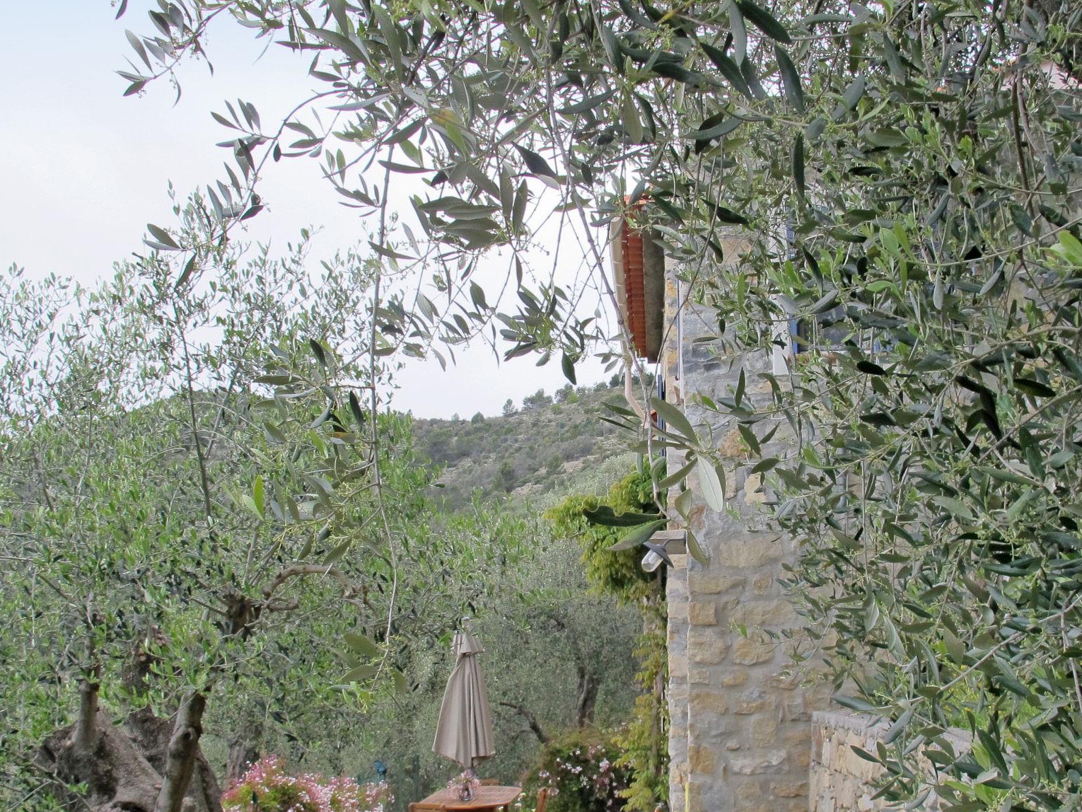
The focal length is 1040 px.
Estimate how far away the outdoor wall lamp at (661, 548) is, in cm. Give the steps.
Edges: (643, 543), (686, 543)
Actual size ≈ 27.2 cm
Apparent size = 686 - 643 = 43 px
Distance = focal length · actual size / apparent size = 1040 · 27.2 / 43 = 657.9 cm
